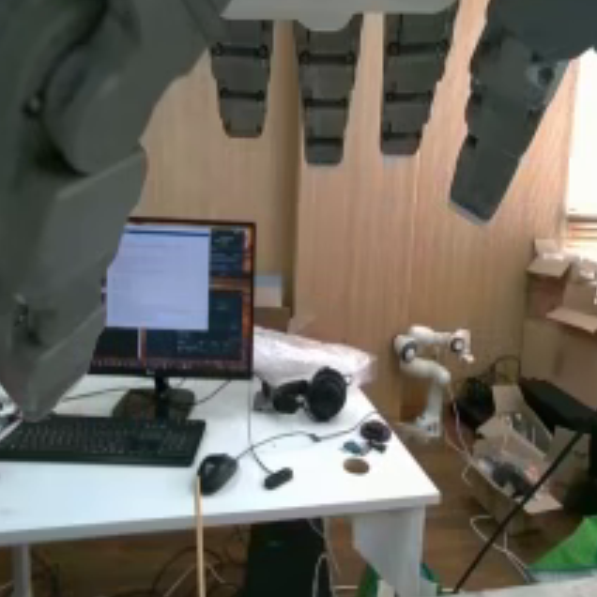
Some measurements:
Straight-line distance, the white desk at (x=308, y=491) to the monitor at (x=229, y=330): 1.3 ft.
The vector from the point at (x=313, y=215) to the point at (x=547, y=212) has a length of 6.1 ft.
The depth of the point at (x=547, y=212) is 9.6 ft.
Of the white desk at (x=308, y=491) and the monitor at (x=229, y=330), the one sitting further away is the monitor.
